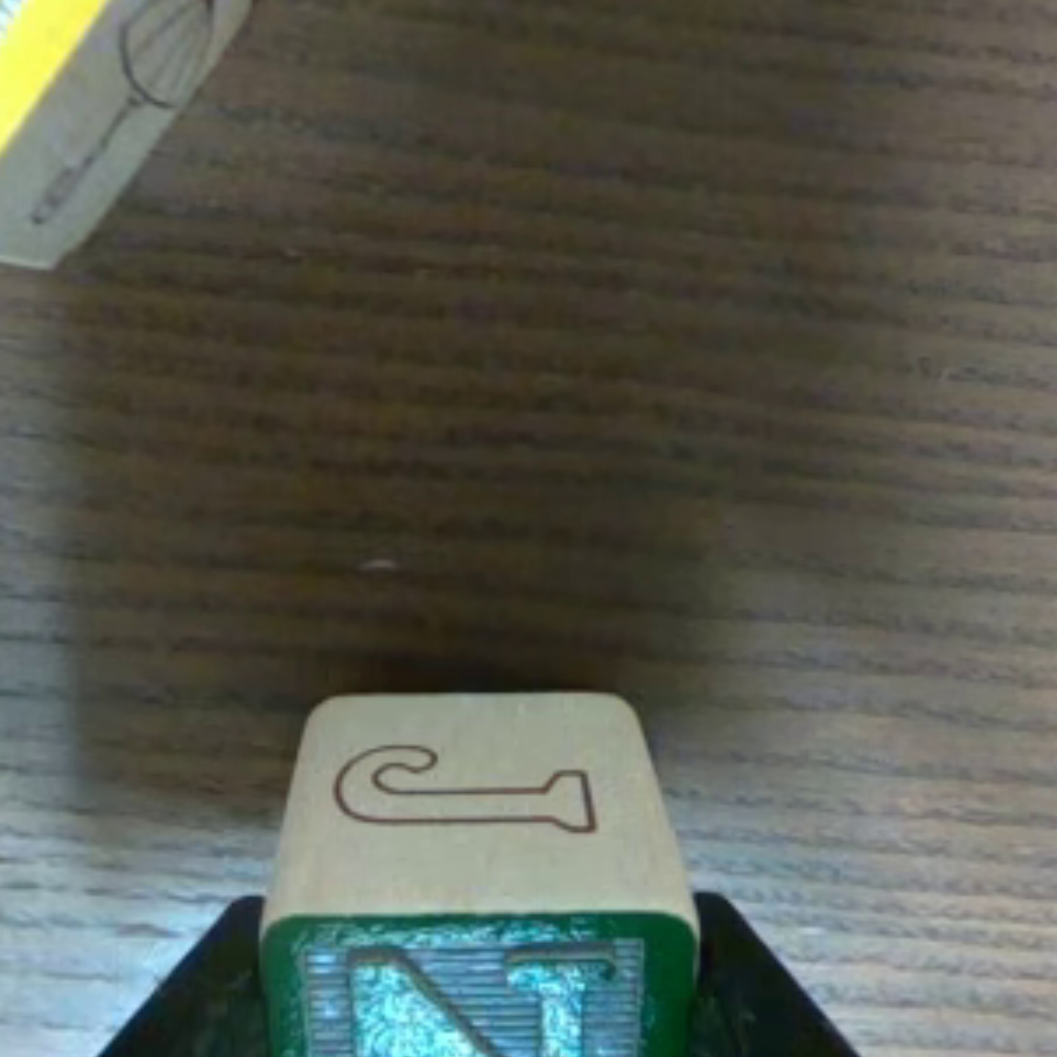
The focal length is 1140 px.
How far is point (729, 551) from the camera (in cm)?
10.7
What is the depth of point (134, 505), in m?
0.103
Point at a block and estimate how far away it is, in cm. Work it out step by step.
Location: (474, 915)
Edges: (264, 943), (694, 943)
Size in pixels = 694 - 264 = 430 px
Actual size ≈ 2.9 cm
Depth = focal length * actual size / size in pixels = 1140 * 2.9 / 430 = 7.7 cm
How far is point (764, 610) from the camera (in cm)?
10.9
